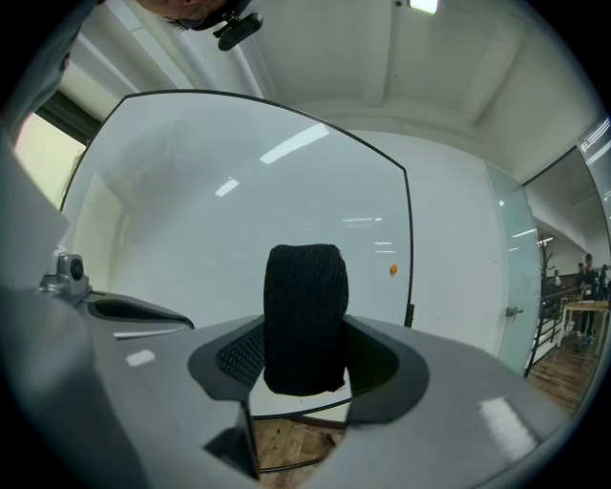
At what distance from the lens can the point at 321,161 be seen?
1.259ft

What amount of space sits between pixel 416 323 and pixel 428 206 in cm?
80.2

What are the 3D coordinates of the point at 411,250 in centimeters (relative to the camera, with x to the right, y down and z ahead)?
(42.1, 3.1, 50.0)

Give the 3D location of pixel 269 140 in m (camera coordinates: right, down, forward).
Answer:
(-0.096, -0.271, 0.331)

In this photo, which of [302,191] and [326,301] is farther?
[302,191]

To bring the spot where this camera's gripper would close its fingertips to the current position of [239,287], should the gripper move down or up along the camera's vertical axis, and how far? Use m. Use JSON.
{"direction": "down", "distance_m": 0.036}

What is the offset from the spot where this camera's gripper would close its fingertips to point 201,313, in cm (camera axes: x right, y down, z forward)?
(-19.8, 8.7, 12.5)

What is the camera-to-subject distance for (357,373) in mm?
74

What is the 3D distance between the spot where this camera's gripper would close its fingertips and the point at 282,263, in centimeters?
3.9

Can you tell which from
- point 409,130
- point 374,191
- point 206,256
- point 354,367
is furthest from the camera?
point 409,130

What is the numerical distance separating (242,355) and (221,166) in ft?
1.165

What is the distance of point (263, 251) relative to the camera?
0.296 m

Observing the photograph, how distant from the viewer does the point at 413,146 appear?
1007 mm

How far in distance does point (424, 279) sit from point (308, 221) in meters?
0.889

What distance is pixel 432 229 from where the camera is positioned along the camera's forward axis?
806 mm

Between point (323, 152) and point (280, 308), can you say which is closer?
point (280, 308)

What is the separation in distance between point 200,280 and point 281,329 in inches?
9.34

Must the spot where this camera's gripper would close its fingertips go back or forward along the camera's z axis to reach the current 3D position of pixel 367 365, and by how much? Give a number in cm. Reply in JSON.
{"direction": "back", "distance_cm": 4.1}

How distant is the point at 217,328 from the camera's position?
69mm

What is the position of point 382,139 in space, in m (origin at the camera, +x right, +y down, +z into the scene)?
(0.708, -0.955, 1.082)

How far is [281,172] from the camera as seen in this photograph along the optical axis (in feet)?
1.092

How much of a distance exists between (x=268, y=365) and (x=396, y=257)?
0.506 metres

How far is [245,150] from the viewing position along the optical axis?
305mm

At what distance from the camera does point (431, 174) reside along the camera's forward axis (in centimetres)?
90.4

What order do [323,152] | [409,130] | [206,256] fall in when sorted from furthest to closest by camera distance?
1. [409,130]
2. [323,152]
3. [206,256]

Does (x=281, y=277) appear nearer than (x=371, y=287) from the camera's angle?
Yes

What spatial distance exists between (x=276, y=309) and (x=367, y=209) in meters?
0.420
